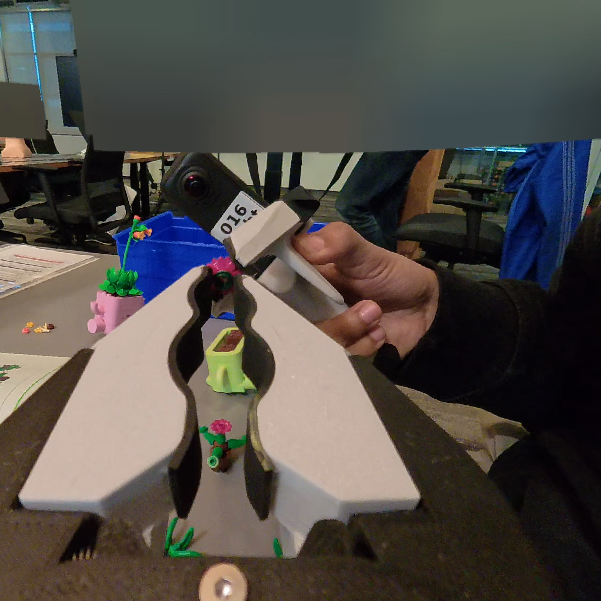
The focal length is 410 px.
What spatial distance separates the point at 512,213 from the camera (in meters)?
1.851

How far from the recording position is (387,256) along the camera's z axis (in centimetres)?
26.5

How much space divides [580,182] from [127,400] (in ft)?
6.700

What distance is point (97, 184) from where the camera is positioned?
222.3 cm

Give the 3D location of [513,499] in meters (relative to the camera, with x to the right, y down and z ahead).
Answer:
(0.140, 0.136, 0.301)

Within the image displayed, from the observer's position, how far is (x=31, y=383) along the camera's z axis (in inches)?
12.64

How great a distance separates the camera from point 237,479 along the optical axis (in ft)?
0.941

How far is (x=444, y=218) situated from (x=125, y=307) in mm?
1988

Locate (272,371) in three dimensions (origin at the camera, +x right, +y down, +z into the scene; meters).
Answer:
(-0.007, 0.016, 0.091)

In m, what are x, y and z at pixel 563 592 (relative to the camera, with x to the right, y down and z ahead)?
(0.131, 0.150, 0.230)

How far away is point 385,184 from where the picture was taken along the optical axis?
83.61 inches

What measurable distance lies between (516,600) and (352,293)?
213 mm

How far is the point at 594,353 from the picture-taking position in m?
0.319

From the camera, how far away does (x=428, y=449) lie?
7.7cm

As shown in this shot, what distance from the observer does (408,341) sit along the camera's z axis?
0.291 m
